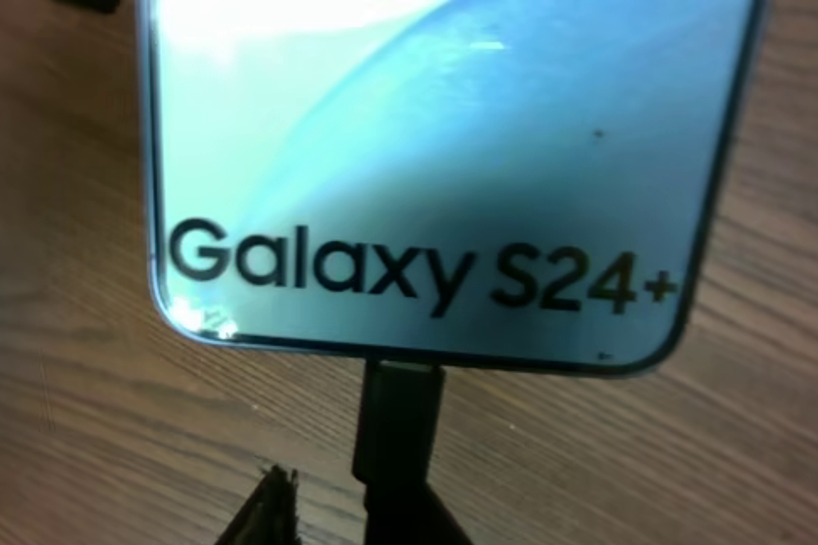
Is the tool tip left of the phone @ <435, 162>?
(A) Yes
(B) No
A
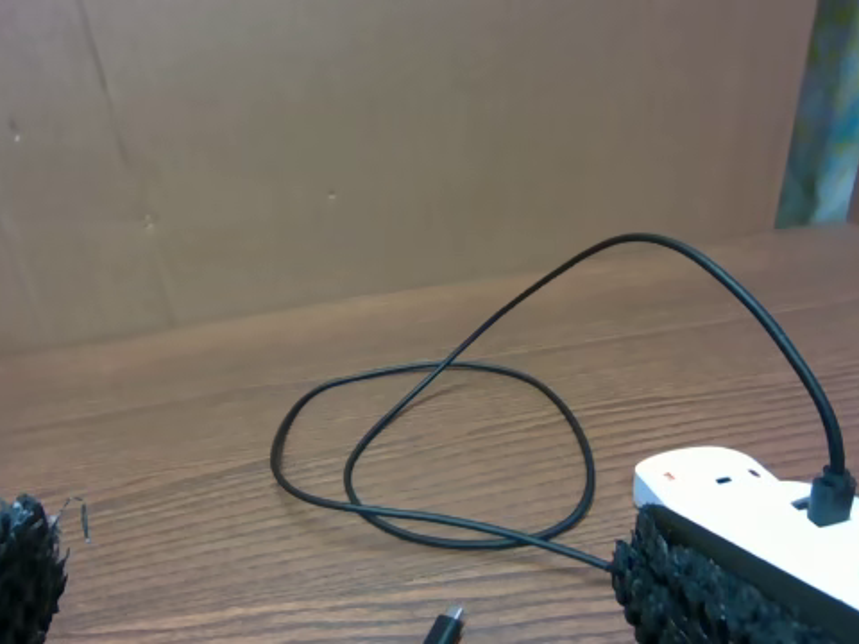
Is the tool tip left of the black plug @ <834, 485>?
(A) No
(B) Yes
B
